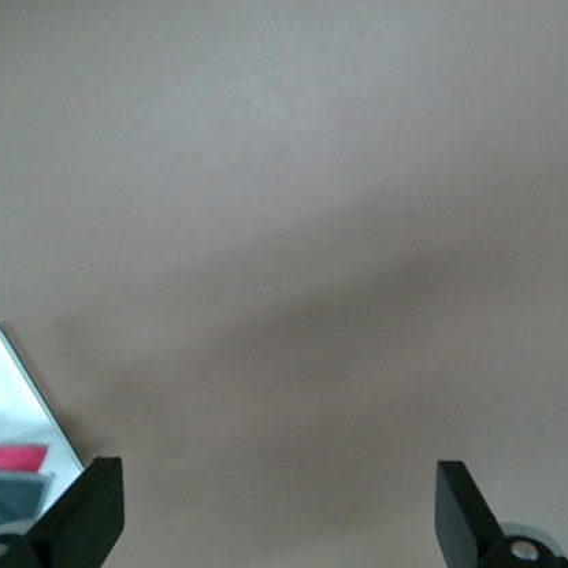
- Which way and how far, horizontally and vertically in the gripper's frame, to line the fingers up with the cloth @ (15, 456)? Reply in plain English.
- Aligning the claw with the cloth @ (15, 456) in the end effector's frame takes 26.4cm to the left and 13.7cm down.
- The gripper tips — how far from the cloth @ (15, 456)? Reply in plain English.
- The cloth @ (15, 456) is located 42.4cm from the end effector's fingertips.
